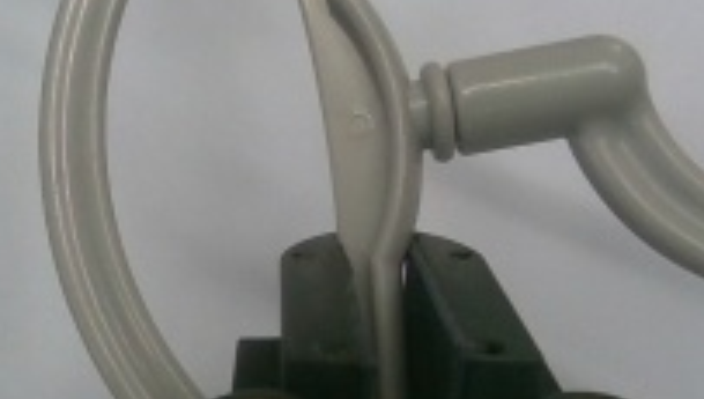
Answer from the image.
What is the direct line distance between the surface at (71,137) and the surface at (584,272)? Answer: ~12.9 centimeters
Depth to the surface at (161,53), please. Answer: Somewhere near 21.4 centimeters.
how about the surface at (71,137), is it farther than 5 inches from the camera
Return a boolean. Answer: False
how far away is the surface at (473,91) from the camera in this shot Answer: Depth: 8.8 centimeters.
